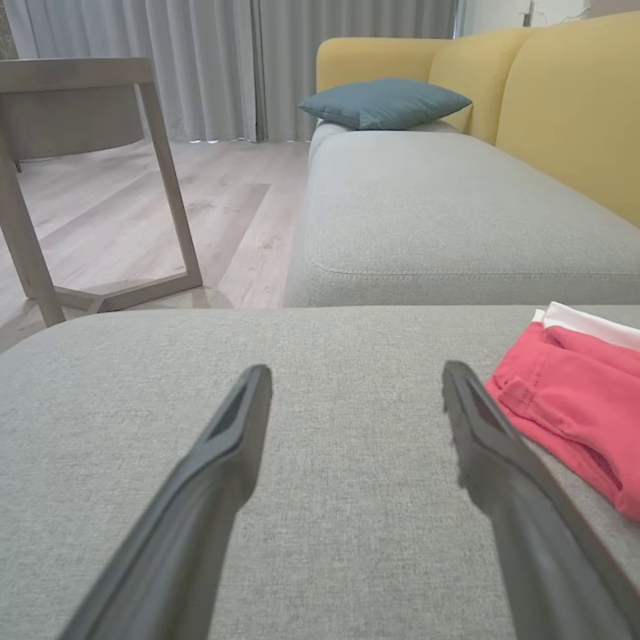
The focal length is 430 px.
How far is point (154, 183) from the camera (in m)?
2.259
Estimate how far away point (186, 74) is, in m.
3.168
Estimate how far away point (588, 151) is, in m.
0.898
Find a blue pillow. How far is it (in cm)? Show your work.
Location: (392, 103)
Endpoints: (301, 103), (470, 103)
Span in the image = 470 - 301 = 169 px
Physical span ≈ 64.2 cm
Depth = focal length × physical span / span in the image = 430 × 64.2 / 169 = 163.3 cm
